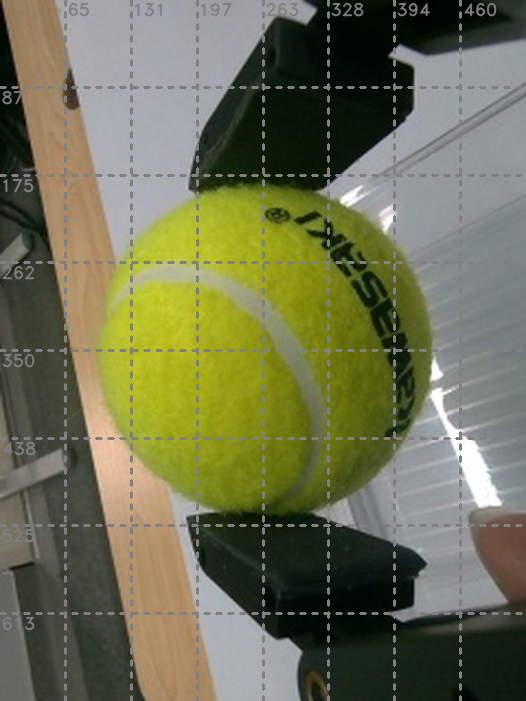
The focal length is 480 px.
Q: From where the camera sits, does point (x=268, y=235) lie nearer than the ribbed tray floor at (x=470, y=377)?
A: Yes.
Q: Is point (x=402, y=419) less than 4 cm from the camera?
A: No.
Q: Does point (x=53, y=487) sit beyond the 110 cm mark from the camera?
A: Yes.
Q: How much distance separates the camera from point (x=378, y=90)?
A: 7.9 cm, roughly.
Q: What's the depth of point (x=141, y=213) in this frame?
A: Its depth is about 36.6 cm.
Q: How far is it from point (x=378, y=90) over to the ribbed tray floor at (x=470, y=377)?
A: Around 16.6 cm, point to point.
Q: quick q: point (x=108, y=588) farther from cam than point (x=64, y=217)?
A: Yes.
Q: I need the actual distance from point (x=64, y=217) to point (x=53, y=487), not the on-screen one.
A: Approximately 134.2 cm.
